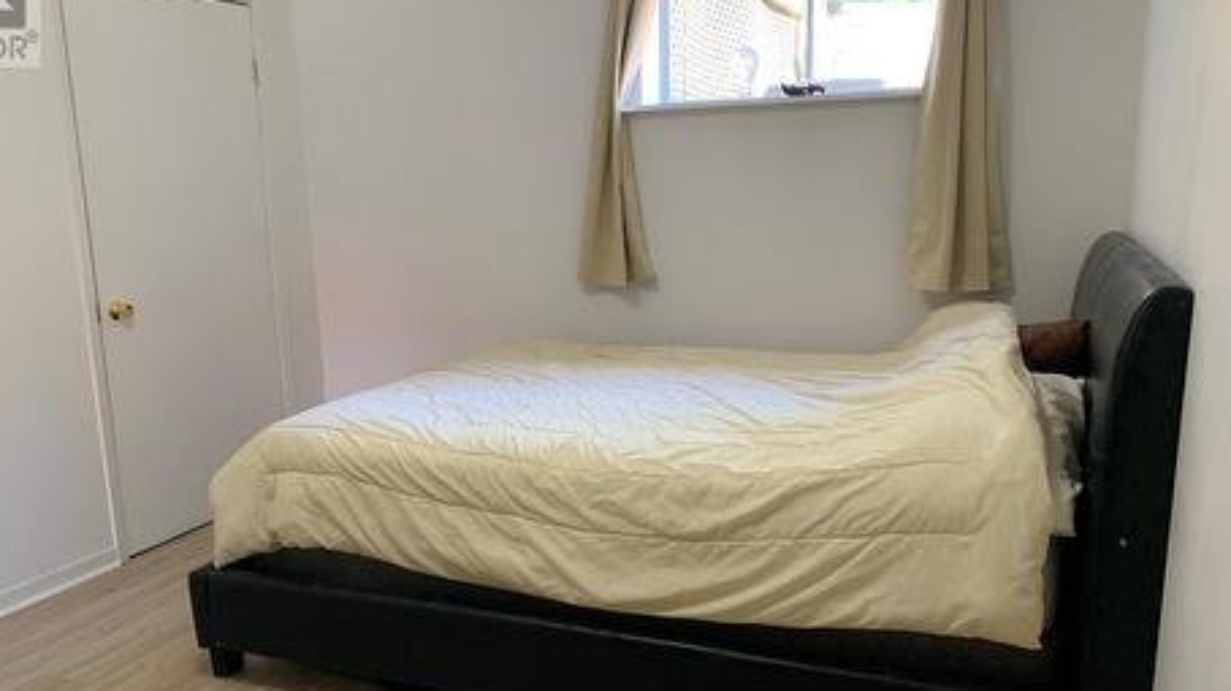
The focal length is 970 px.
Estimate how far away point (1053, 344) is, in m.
2.645
